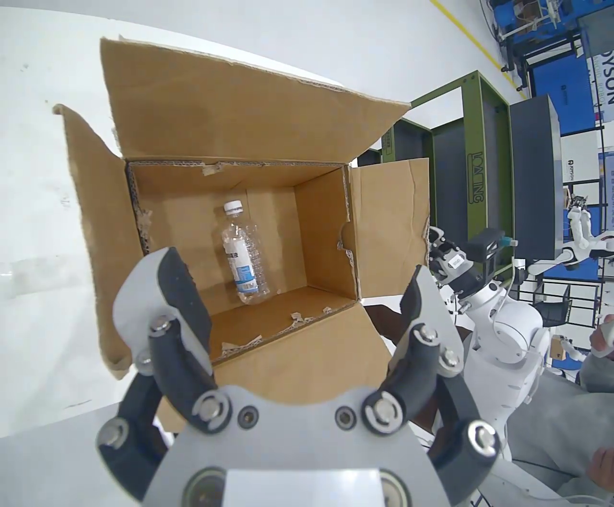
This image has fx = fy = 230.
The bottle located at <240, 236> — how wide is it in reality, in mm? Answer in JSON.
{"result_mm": 59}
